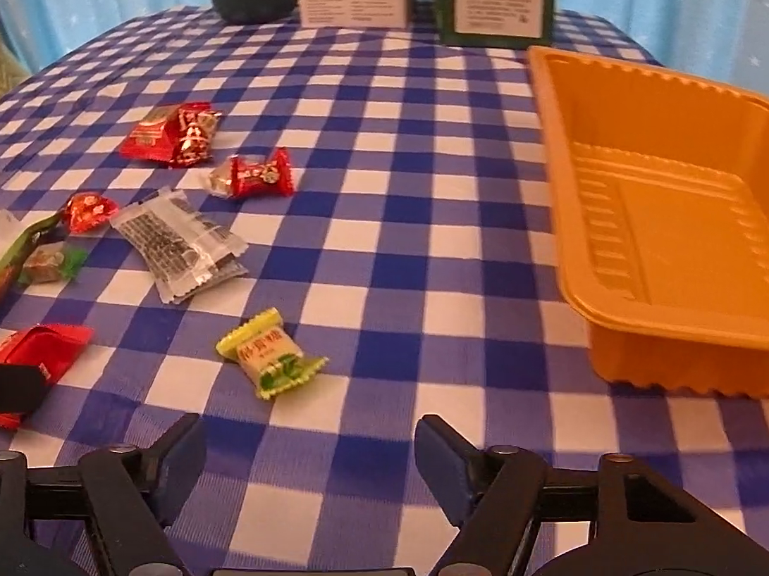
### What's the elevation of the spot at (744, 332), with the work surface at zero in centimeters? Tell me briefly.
Its height is 6cm.

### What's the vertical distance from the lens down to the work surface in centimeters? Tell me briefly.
The camera is at 17cm.

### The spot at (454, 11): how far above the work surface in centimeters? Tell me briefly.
Its height is 4cm.

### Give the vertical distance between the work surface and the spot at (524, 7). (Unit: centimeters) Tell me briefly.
It's 5cm up.

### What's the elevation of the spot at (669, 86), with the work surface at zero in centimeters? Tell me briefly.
It's 6cm up.

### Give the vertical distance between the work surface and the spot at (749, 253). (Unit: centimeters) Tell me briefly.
Its height is 0cm.

